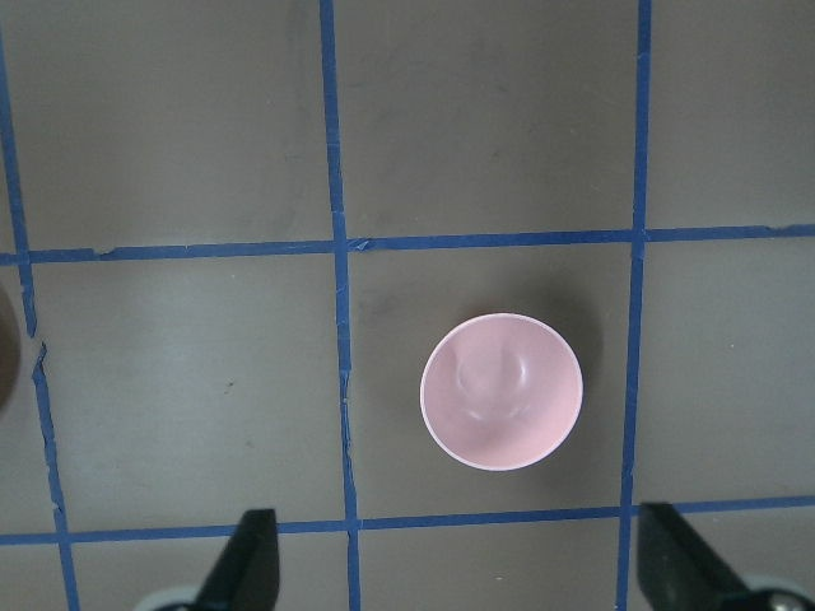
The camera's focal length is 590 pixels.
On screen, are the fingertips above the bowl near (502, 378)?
no

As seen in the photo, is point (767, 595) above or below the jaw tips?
below

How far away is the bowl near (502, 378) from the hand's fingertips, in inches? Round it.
13 in

